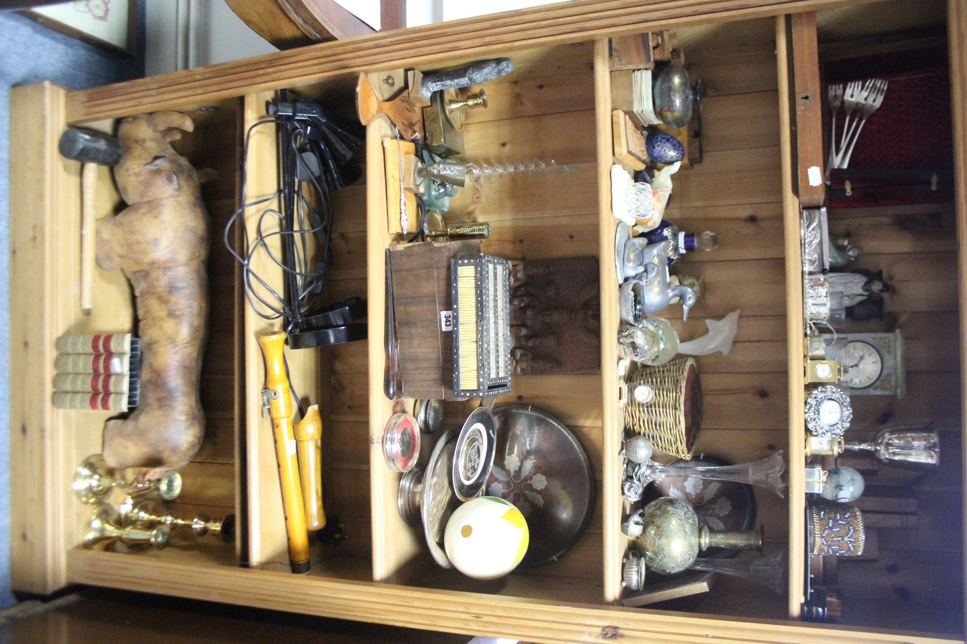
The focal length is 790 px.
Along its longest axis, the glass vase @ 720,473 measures 0.26 metres.
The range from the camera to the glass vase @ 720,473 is 1.37 metres.
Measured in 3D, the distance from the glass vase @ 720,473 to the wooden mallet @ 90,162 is 1.33 metres.
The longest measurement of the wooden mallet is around 0.36 metres.
